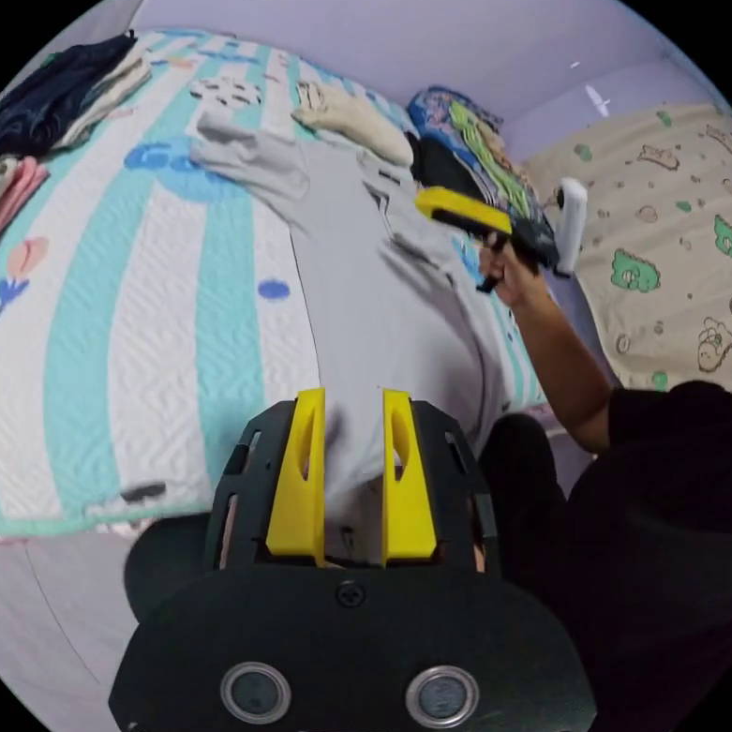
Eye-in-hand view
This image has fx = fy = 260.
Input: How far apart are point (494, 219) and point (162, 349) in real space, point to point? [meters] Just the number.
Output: 0.445
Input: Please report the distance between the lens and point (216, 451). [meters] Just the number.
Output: 0.253
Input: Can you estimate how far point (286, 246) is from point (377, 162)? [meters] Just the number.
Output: 0.548
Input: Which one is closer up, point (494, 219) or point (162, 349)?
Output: point (162, 349)
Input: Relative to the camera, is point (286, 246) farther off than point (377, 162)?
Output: Nope.
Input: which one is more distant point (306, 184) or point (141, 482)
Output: point (306, 184)
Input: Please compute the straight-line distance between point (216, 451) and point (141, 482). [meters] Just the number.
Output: 0.092
